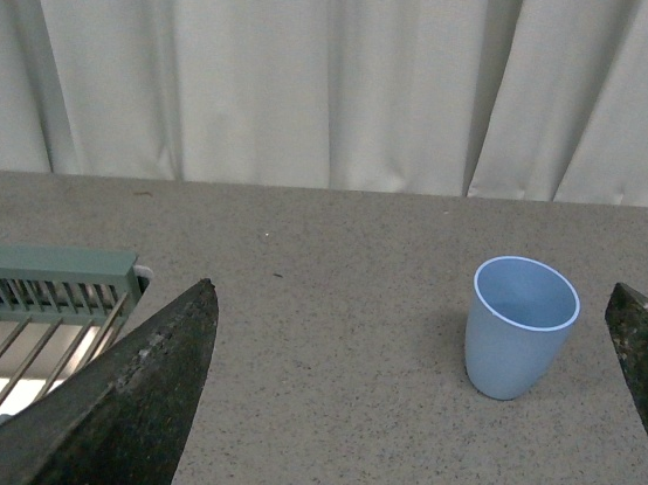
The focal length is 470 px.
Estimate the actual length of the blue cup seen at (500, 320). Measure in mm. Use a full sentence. Judging from the image, the blue cup seen at (500, 320) is about 116 millimeters long.
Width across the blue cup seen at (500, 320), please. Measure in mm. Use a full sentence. The breadth of the blue cup seen at (500, 320) is about 71 millimeters.
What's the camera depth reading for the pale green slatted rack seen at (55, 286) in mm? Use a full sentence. From the lens, the pale green slatted rack seen at (55, 286) is about 506 millimeters away.
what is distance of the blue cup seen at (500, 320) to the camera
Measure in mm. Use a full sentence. The blue cup seen at (500, 320) is at a depth of 332 millimeters.
